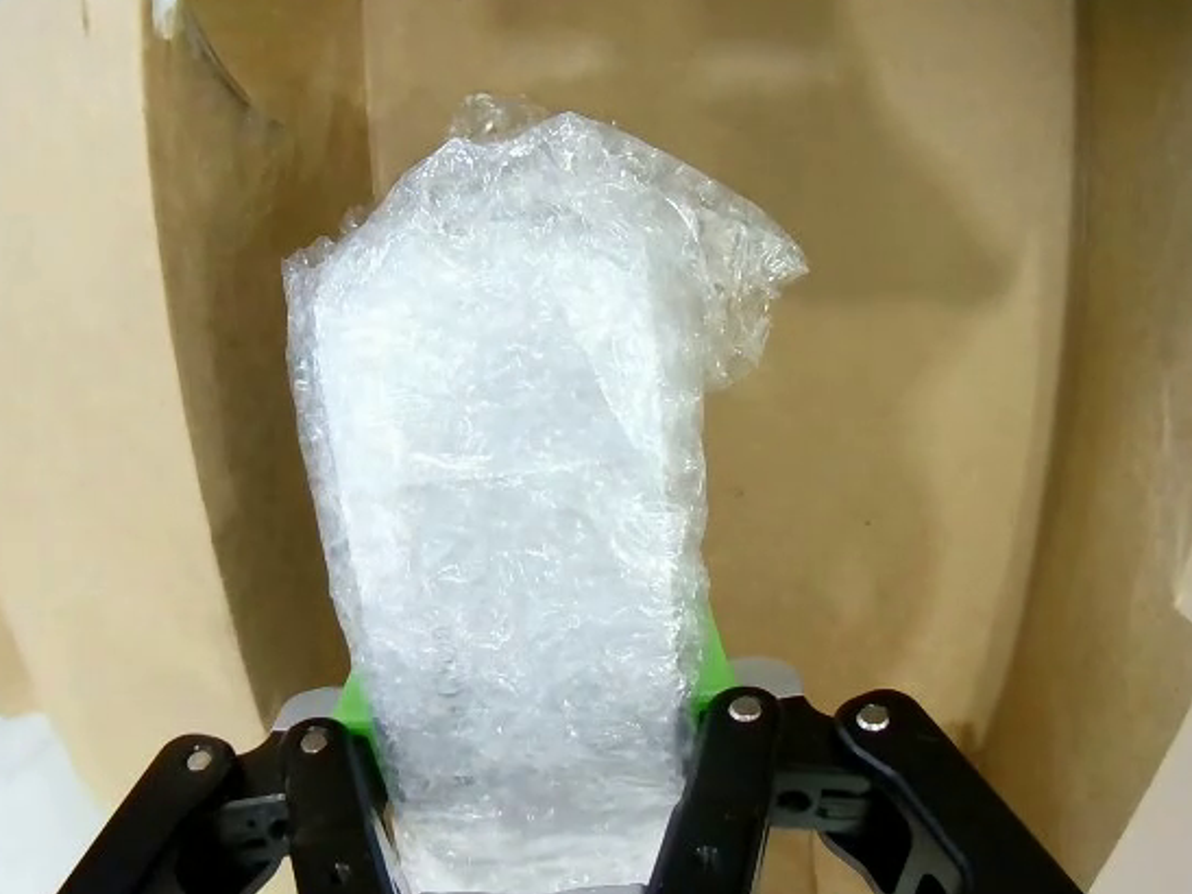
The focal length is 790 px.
What's the distance from my viewpoint to the wrapped clock at <502, 585>? A rough figure will do.

The depth is 0.10 metres.

How wide is the wrapped clock at <502, 585> where the fingers would close on it? A rough figure will do.

Somewhere near 0.05 metres.

